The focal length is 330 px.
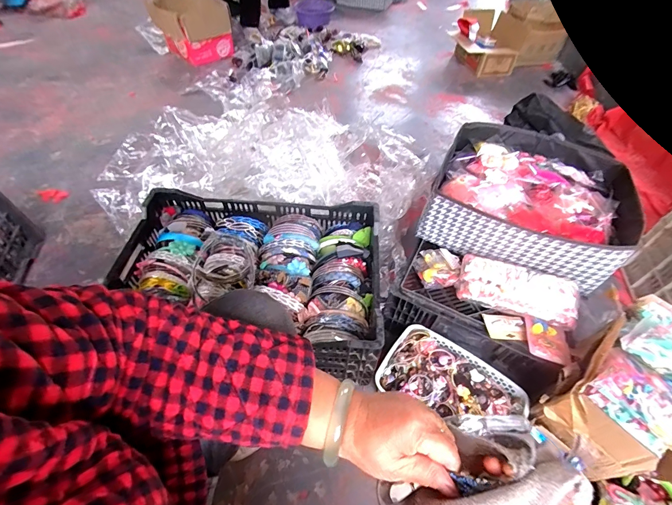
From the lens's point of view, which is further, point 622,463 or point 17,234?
point 17,234

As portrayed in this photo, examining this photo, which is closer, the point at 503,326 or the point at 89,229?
the point at 503,326

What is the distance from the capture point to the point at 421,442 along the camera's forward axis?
10.62 inches

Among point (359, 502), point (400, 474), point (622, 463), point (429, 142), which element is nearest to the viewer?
point (400, 474)

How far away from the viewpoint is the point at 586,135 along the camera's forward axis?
4.273 feet

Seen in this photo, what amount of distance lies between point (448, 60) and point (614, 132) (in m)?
0.993

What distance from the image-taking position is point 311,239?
0.852 meters

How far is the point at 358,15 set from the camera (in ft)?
7.961

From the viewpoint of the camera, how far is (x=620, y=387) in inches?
20.76

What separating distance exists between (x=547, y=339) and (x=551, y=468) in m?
0.504

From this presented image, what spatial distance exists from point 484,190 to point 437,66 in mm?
1602

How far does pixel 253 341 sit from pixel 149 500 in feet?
0.425

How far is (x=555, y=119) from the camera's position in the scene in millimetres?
1333

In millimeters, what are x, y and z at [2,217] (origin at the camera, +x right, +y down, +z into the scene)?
(-990, -104, 971)

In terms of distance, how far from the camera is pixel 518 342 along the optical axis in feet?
2.246

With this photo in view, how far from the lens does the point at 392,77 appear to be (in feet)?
6.127

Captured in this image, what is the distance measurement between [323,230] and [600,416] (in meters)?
0.695

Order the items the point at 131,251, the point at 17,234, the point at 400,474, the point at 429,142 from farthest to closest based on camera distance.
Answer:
the point at 429,142, the point at 17,234, the point at 131,251, the point at 400,474

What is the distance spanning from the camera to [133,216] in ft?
3.620

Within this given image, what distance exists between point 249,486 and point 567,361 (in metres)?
0.678

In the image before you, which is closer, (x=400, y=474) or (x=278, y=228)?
(x=400, y=474)

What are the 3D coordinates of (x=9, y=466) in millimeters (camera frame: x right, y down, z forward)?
(-152, 99, 152)

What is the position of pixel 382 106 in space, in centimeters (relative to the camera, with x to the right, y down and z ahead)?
(23.3, -73.5, 165.1)
